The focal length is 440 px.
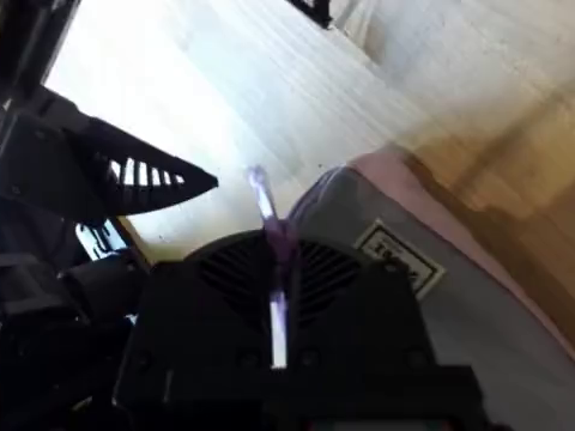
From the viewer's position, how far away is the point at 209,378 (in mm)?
104

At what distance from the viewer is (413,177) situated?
0.763 ft

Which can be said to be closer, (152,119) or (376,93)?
(376,93)

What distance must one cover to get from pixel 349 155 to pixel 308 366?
18.2 cm

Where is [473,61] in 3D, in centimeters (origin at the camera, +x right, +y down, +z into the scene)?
(9.3, -7.7, 22.1)

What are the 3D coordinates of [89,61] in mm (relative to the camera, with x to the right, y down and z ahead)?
(-197, -153, 426)

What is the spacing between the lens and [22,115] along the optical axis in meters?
0.181

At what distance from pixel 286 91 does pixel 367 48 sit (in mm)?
62

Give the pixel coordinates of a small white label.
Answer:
(416, 263)

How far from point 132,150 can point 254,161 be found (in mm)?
121

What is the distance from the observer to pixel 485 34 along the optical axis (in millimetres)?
215

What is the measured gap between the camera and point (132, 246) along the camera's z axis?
1.445 ft

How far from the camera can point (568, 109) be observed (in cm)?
20.2

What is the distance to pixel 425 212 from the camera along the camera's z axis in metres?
0.223

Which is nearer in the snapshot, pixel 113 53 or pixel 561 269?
pixel 561 269

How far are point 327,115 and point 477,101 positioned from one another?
0.291 feet

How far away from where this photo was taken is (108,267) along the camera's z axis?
1.368 feet
